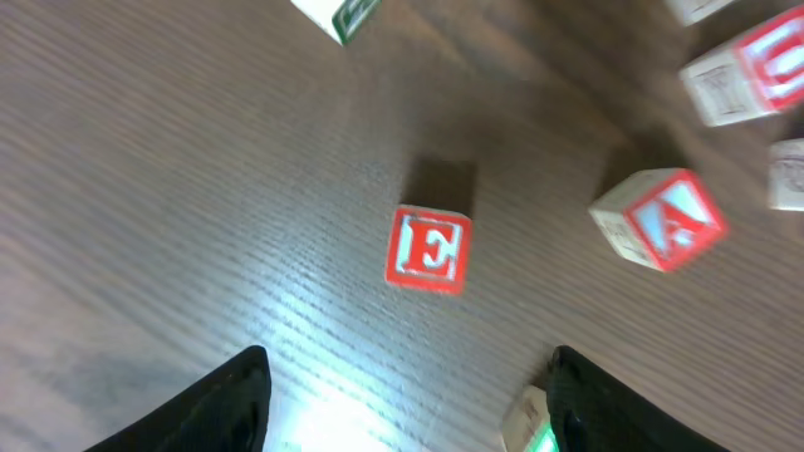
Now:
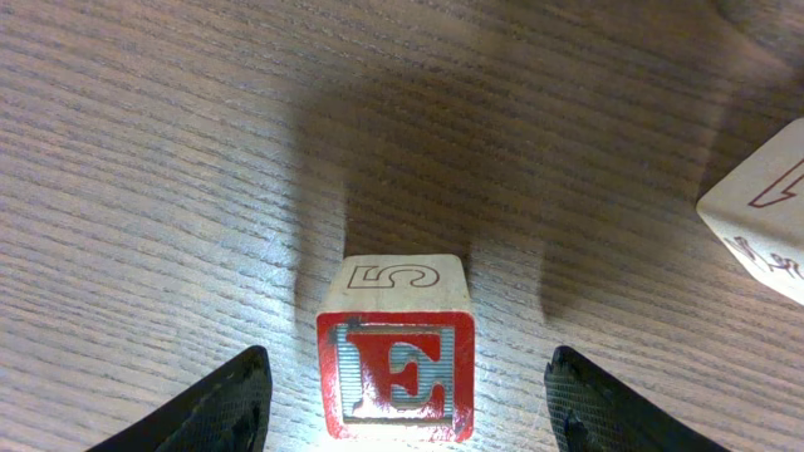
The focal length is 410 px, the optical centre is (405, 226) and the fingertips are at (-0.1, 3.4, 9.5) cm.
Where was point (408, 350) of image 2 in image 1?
[436, 235]
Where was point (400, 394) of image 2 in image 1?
[427, 261]
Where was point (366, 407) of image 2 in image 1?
[409, 265]
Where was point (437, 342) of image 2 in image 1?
[452, 233]
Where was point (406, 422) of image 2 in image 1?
[428, 278]
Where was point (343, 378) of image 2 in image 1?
[401, 246]
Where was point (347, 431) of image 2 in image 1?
[396, 278]
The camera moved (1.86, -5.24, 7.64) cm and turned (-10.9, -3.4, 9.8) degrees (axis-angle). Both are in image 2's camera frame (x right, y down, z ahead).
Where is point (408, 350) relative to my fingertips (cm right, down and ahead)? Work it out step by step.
Same point in image 1: (436, 235)
Lens distortion: small
With the camera's turn undone = (436, 235) rotated by (10.9, 3.4, -9.8) degrees = (456, 149)
Parallax in y = 149 - 350 = -201 px
Pixels from centre = 149 - 226 = -77 px
Depth = (focal length · move down - pixels from centre · move ahead) / parallax = (410 · (-5.24) - (-77) · 7.64) / (-201) = (-2148.4 - (-588.28)) / (-201) = -1560.12 / (-201) = 7.8 cm
Right of the camera = (x - centre x) · depth / focal length = (408 - 405) · 7.8 / 410 = 0.1 cm
Down from the camera = (y - centre y) · depth / focal length = (350 - 226) · 7.8 / 410 = 2.4 cm
Offset = (right, down, depth) - fingertips = (0.1, 2.4, 7.8) - (-0.1, 3.4, 9.5) = (0.2, -1.0, -1.7) cm
Between the fingers? maybe
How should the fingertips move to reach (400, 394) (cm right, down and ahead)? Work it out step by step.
Same point in image 1: (427, 261)
Lens distortion: small
With the camera's turn undone = (427, 261) rotated by (10.9, 3.4, -9.8) degrees = (451, 177)
Parallax in y = 177 - 394 = -217 px
Pixels from centre = 177 - 226 = -49 px
Depth = (focal length · move down - pixels from centre · move ahead) / parallax = (410 · (-5.24) - (-49) · 7.64) / (-217) = (-2148.4 - (-374.36)) / (-217) = -1774.04 / (-217) = 8.2 cm
Right of the camera = (x - centre x) · depth / focal length = (400 - 405) · 8.2 / 410 = -0.1 cm
Down from the camera = (y - centre y) · depth / focal length = (394 - 226) · 8.2 / 410 = 3.4 cm
Offset = (right, down, depth) - fingertips = (-0.1, 3.4, 8.2) - (-0.1, 3.4, 9.5) = (0.0, 0.0, -1.3) cm
Between the fingers? yes
